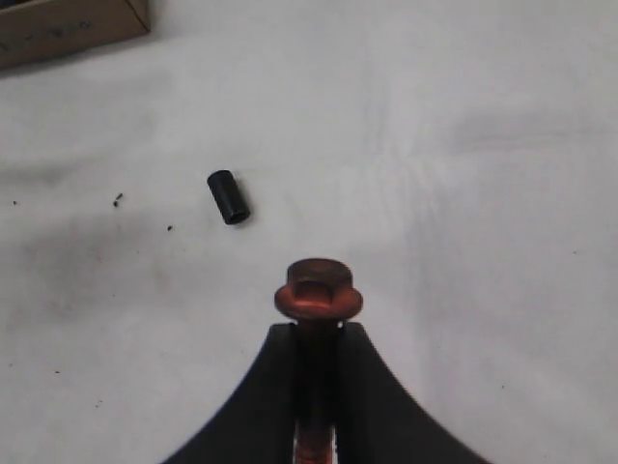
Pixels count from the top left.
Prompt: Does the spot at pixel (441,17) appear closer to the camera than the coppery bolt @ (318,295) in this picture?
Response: No.

